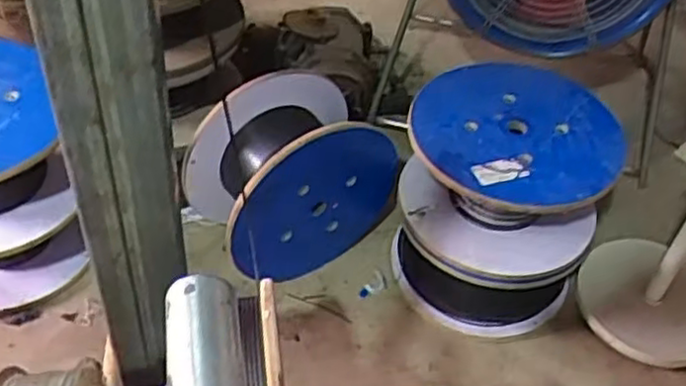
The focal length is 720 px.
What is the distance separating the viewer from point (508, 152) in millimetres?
1362

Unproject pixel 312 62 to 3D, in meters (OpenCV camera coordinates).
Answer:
(-0.078, -0.336, 1.871)

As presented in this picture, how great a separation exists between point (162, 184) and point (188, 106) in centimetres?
131.4

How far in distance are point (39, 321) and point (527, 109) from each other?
1.09 m

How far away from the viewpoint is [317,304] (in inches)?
62.43

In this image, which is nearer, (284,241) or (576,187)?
(576,187)

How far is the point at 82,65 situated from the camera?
293 millimetres

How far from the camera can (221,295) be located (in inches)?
13.20

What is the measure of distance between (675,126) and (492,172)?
0.89m

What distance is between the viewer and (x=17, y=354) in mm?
1448

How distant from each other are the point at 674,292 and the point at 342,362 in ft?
2.44

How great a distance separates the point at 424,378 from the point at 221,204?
1.898 feet

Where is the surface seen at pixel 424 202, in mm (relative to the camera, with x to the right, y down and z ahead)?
(168, 19, 1486)

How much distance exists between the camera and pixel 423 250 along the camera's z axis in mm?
1465

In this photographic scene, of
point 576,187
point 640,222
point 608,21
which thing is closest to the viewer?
point 576,187

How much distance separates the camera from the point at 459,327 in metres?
1.55

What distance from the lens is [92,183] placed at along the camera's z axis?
0.34 metres

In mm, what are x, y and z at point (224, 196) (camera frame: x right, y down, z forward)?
(-259, 8, 1588)

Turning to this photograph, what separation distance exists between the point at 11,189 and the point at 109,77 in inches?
46.74

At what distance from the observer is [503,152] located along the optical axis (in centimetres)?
136.2

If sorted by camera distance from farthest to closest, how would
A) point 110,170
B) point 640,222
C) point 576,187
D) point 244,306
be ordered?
point 640,222, point 576,187, point 244,306, point 110,170

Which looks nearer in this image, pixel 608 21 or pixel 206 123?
pixel 206 123
